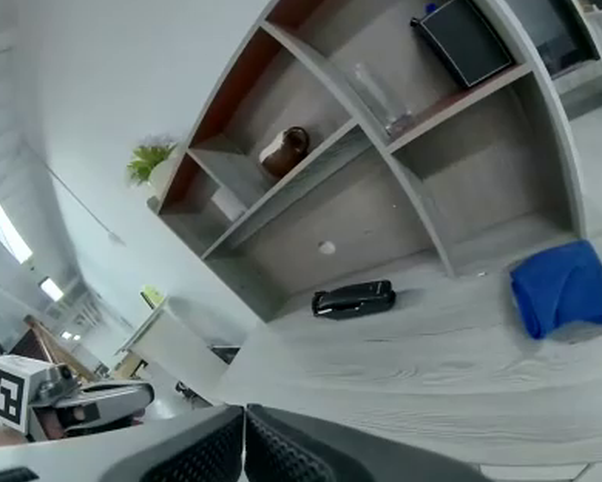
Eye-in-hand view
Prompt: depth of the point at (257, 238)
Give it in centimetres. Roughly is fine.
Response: Approximately 78 centimetres.

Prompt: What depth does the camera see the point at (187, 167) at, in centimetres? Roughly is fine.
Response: 59 centimetres from the camera.

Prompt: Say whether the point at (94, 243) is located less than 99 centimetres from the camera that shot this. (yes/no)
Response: No.

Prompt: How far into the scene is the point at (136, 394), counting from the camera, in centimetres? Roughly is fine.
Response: Looks like 15 centimetres.

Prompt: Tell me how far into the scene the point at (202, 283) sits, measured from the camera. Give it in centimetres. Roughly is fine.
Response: I'd estimate 122 centimetres.

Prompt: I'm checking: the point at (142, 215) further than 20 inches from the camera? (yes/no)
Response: Yes.

